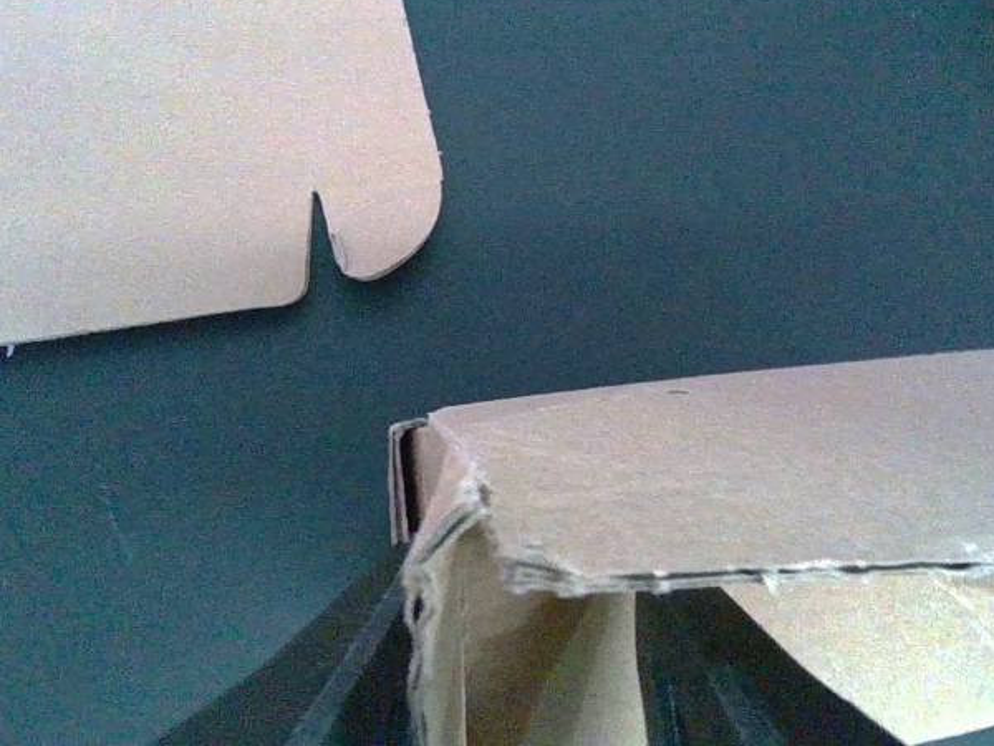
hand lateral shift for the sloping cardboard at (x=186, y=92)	Left 16.4 centimetres.
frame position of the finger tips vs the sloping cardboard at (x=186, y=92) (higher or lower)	Lower.
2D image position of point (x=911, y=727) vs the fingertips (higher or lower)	Lower.
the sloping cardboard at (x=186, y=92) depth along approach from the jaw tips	24.7 centimetres.
